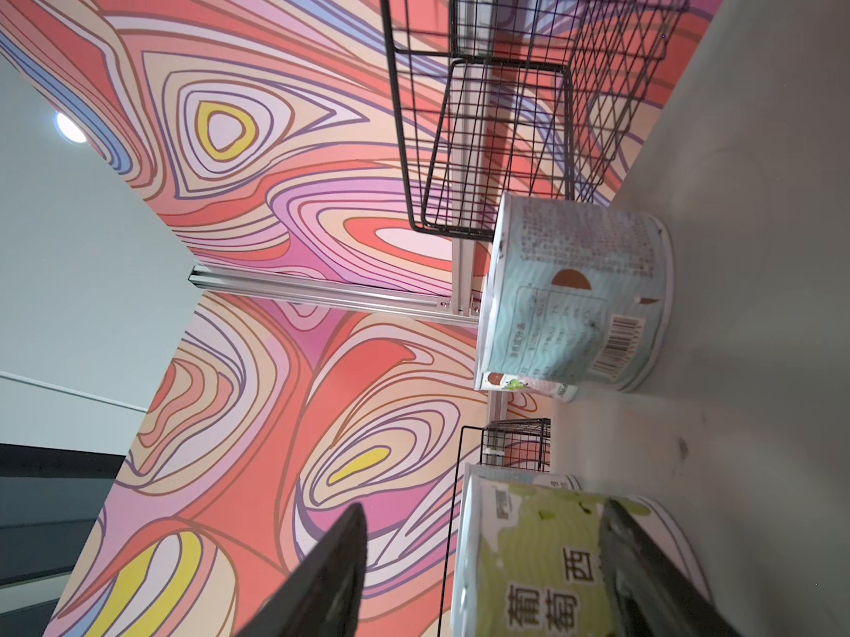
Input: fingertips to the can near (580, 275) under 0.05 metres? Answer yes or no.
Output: No
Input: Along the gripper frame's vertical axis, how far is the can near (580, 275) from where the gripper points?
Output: 0.044 metres up
